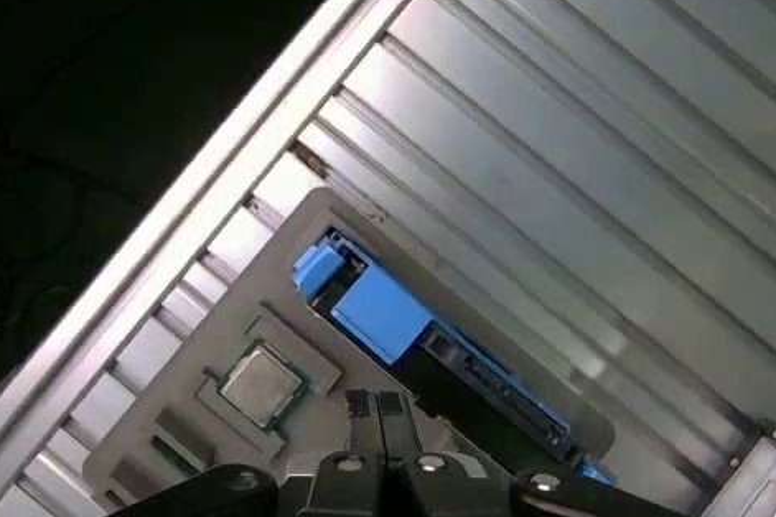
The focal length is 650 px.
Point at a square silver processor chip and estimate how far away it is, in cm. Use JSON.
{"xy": [261, 387], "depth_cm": 34.1}
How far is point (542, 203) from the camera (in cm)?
36.7
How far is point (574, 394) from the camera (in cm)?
35.9
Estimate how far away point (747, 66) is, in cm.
37.2
